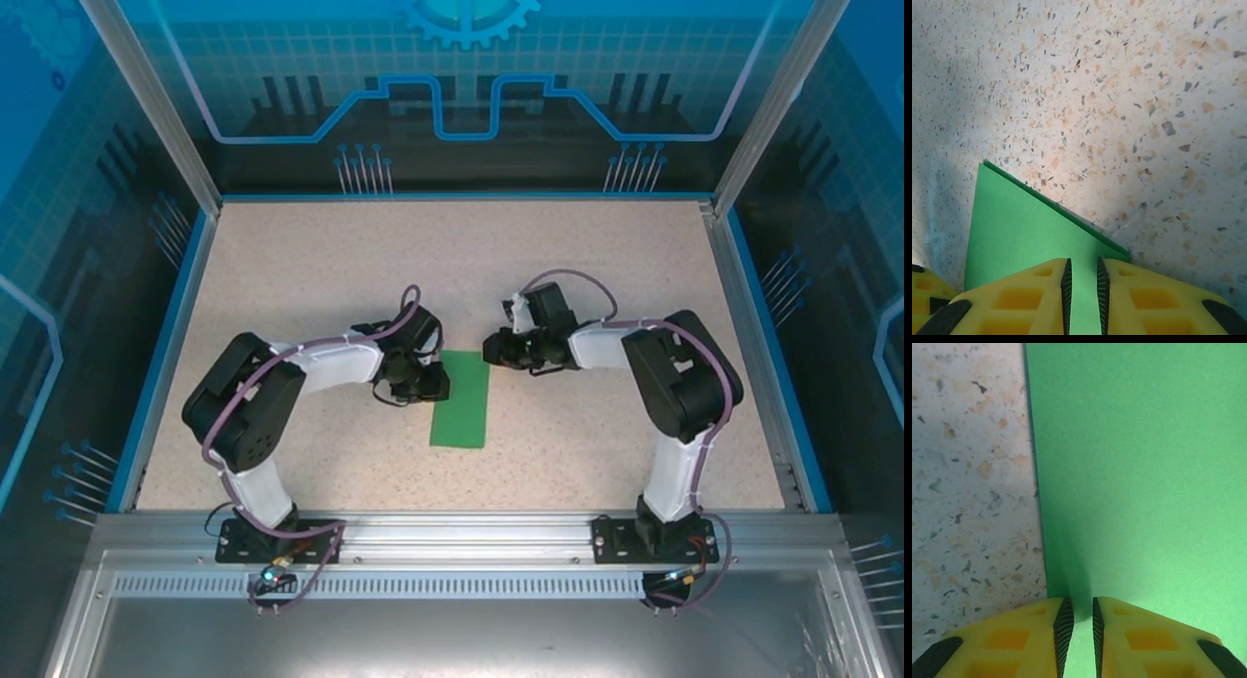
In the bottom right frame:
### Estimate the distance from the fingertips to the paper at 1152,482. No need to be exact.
5 centimeters

